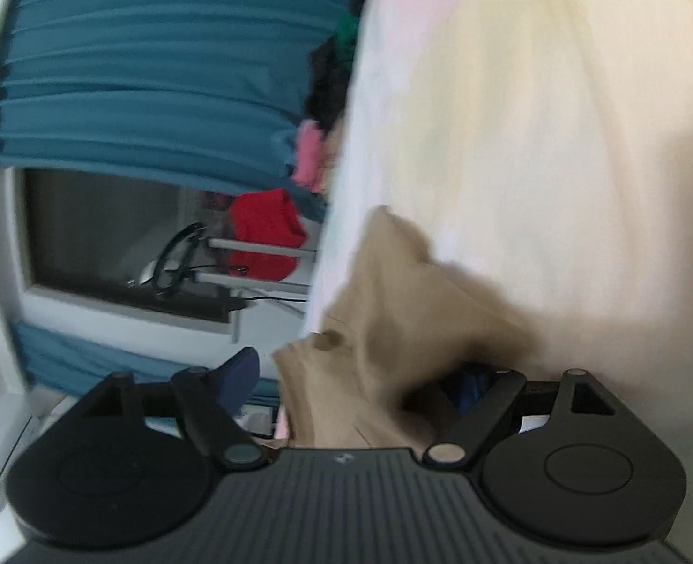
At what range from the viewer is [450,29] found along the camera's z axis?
0.144 m

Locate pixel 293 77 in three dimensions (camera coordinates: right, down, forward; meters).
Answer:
(-0.224, -0.854, 1.268)

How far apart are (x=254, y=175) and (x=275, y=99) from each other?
335 mm

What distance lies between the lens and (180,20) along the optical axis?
1056 mm

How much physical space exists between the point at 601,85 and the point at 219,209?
1724 mm

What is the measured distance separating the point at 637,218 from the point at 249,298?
1.751 metres

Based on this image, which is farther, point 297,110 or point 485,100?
point 297,110

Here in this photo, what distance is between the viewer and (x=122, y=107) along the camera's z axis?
3.791ft

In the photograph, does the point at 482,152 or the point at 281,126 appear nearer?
the point at 482,152

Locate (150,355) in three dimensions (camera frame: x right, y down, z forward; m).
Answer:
(-1.190, 0.453, 1.851)

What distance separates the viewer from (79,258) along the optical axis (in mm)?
1615

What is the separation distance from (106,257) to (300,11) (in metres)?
1.630

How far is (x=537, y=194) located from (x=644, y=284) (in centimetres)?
4.7

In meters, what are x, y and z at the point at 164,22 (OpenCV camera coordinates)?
(-0.796, -1.120, 1.042)

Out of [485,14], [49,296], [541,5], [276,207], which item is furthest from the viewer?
[49,296]

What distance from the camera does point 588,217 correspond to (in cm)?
7.8

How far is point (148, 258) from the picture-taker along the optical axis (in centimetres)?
170.0

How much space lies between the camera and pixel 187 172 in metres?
1.328

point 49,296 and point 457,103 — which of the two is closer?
point 457,103

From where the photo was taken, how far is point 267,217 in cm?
119.1

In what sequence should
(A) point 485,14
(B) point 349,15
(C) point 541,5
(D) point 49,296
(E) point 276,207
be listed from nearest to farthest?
1. (C) point 541,5
2. (A) point 485,14
3. (B) point 349,15
4. (E) point 276,207
5. (D) point 49,296

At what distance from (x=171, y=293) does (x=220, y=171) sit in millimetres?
638

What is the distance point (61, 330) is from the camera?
1687 mm
